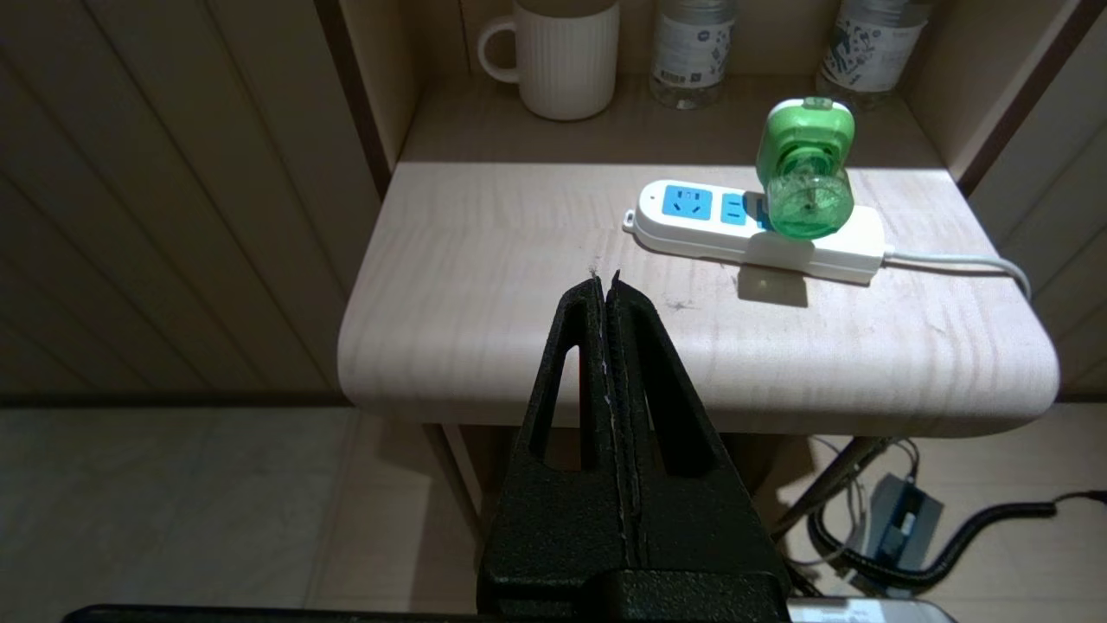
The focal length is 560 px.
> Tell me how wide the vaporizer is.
5.1 centimetres or so.
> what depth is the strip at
It's roughly 38.9 centimetres from the lens.
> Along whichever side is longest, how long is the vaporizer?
That's around 8.3 centimetres.
